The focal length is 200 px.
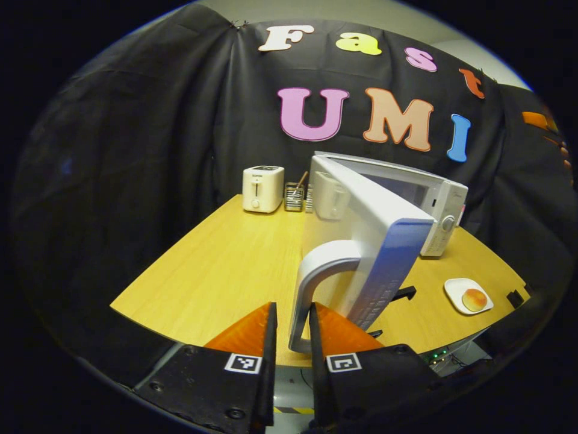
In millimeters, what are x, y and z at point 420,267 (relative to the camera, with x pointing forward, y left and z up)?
(395, -337, -145)

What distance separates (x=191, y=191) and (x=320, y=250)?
79.0 centimetres

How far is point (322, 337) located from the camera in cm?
9.0

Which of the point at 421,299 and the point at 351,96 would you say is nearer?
the point at 421,299

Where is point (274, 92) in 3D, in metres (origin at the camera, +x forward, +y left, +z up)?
(0.705, 0.071, 0.643)

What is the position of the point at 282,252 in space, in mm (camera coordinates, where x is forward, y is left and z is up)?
(447, 17, -96)

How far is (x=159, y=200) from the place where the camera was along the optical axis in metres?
0.592

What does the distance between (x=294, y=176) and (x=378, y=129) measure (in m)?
0.468

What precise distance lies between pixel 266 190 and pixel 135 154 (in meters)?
0.478

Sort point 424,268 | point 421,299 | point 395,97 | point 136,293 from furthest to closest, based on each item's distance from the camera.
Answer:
point 395,97 → point 424,268 → point 421,299 → point 136,293

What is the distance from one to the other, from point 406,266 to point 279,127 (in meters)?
0.851

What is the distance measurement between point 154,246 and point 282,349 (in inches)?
24.68

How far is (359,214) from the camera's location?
11.9 centimetres

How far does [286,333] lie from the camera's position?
9.13 inches

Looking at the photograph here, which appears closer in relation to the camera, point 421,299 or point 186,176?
point 421,299

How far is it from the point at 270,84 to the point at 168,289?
0.946 metres

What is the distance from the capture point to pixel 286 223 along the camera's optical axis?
24.03 inches

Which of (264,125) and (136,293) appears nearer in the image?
(136,293)

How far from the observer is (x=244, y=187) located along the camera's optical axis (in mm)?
637

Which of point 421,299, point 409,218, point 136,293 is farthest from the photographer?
point 421,299

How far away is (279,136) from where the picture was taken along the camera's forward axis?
0.800 m

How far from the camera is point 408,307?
0.271m

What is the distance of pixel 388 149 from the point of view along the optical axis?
74.2 cm
